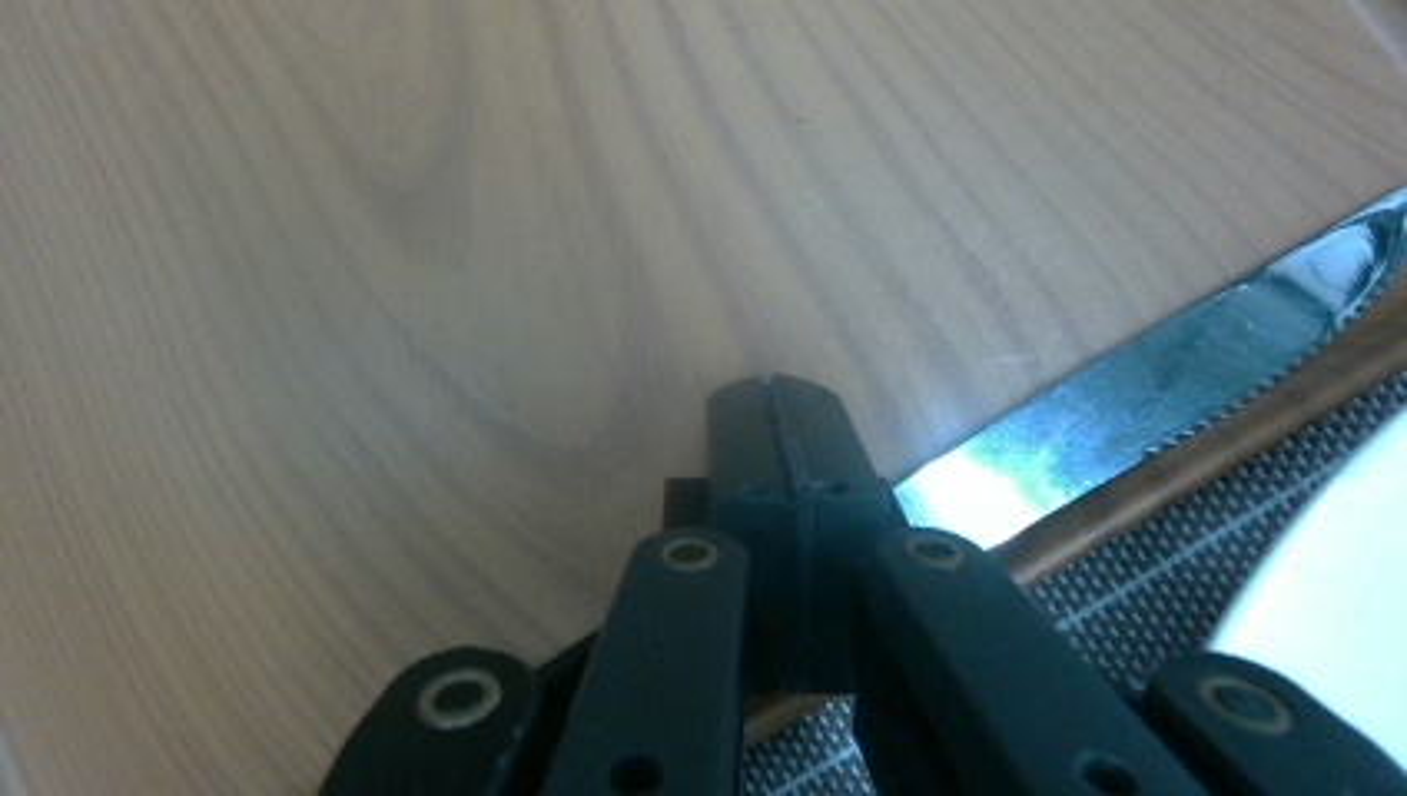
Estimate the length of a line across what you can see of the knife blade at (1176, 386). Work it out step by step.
Real span: about 1.6 cm
Endpoints: (1144, 331), (1199, 426)
Apparent span = sqrt((1199 - 1144)^2 + (426 - 331)^2) = 110 px
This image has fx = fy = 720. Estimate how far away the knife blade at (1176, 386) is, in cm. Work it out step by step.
Distance from the camera = focal length * real span / apparent span = 720 * 1.6 / 110 = 10.5 cm
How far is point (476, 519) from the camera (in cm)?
11.6
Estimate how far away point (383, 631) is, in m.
0.12
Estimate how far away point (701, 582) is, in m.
0.07
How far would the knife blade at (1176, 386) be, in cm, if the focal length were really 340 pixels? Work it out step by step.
Distance from the camera = focal length * real span / apparent span = 340 * 1.6 / 110 = 4.9 cm
